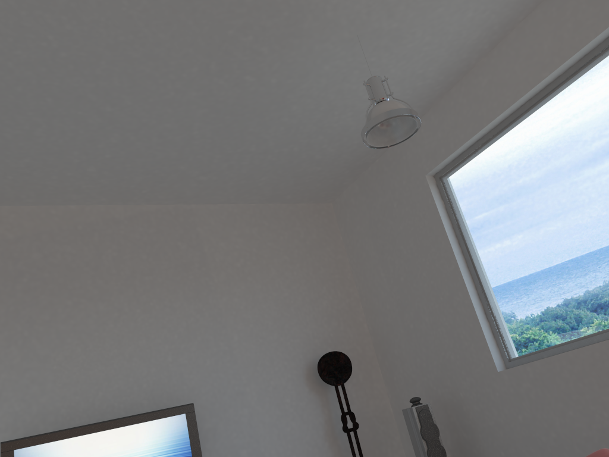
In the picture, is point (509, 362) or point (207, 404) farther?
point (207, 404)

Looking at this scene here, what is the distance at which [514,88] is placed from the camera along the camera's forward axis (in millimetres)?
3990

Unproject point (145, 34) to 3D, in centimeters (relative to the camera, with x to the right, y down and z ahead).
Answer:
(-95, -116, 314)

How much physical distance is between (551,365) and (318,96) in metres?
2.65

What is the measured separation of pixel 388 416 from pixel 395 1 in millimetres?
3866

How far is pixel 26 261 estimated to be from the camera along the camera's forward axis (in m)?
4.39

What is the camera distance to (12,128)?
3629 millimetres

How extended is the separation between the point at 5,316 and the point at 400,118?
11.1 feet

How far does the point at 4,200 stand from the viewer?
443 cm

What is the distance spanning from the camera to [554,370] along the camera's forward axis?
12.4 feet

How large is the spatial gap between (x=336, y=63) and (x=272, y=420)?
3.11 m

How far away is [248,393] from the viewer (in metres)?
4.76

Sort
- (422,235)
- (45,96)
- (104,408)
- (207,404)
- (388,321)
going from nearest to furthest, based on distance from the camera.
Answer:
(45,96) < (104,408) < (207,404) < (422,235) < (388,321)

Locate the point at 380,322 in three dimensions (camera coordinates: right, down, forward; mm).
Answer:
(792, 971, 5467)

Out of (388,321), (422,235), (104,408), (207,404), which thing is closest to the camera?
(104,408)

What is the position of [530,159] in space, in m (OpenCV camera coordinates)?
(1.73, -0.53, 4.04)

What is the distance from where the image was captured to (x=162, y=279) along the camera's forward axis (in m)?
4.86

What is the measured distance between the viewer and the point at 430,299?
4835 millimetres

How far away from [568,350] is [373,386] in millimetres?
2119

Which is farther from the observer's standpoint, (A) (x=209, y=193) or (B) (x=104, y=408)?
(A) (x=209, y=193)

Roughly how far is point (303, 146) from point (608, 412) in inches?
123

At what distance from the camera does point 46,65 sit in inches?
125

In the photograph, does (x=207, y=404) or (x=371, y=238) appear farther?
(x=371, y=238)
